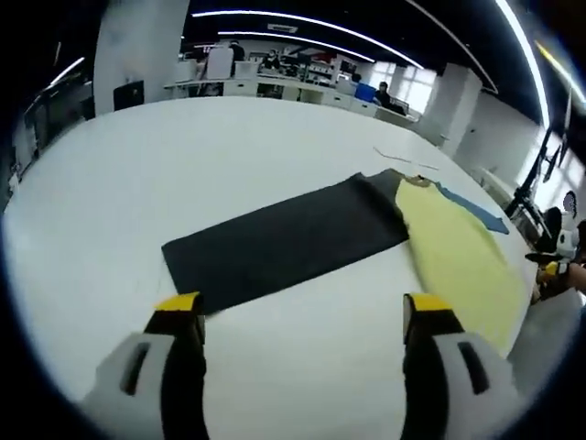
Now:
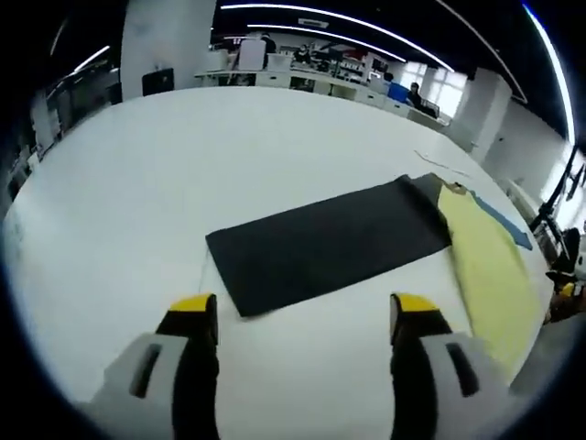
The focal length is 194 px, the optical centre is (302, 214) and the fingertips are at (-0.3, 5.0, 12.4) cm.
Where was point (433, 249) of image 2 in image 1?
[388, 244]
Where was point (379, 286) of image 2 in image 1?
[330, 284]
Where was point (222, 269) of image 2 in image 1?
[176, 277]
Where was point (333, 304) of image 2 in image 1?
[284, 302]
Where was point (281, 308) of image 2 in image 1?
[228, 308]
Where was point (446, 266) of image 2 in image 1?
[404, 259]
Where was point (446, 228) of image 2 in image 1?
[401, 222]
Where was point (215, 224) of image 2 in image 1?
[171, 235]
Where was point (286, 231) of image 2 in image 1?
[235, 236]
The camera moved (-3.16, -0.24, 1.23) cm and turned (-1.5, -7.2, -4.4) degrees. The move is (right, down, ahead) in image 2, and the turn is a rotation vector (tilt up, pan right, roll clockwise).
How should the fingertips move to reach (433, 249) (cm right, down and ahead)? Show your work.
Same point in image 1: (388, 244)
Lens distortion: too large to triangulate
Depth by eye ≈ 20.7 cm
Right of the camera ≈ 17.2 cm
Down from the camera ≈ 4.6 cm
From the fingertips = (right, down, depth) − fingertips = (17.2, 4.6, 20.7) − (-0.3, 5.0, 12.4) = (17.5, -0.4, 8.3) cm
Would the fingertips close on that exact spot? no
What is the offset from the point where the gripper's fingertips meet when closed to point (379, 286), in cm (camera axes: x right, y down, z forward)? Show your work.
Same point in image 1: (330, 284)
Lens distortion: too large to triangulate
Depth by eye ≈ 16.4 cm
Right of the camera ≈ 7.3 cm
Down from the camera ≈ 6.8 cm
From the fingertips = (right, down, depth) − fingertips = (7.3, 6.8, 16.4) − (-0.3, 5.0, 12.4) = (7.6, 1.8, 4.0) cm
Would the fingertips close on that exact spot? no
